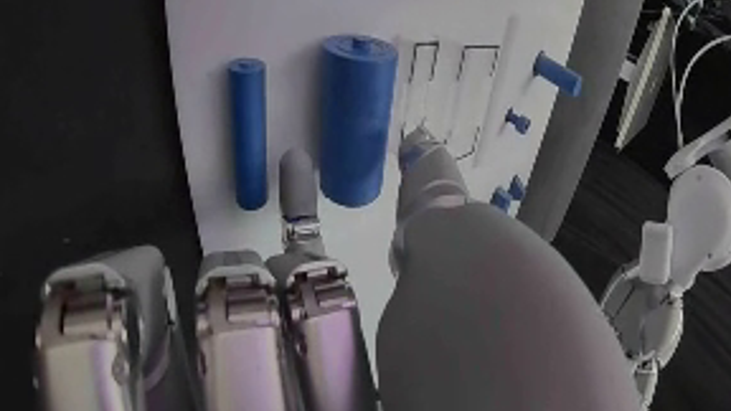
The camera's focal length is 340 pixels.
Splitting the image down the middle and listing items per half, on which half's list, left or right, does the thin cylinder at (247,130) appear? left
Suppose someone exchanges the positions of the wide cylinder at (359,112) and the thin cylinder at (247,130); where would the thin cylinder at (247,130) sit relative to the wide cylinder at (359,112) in the photo, left or right? right
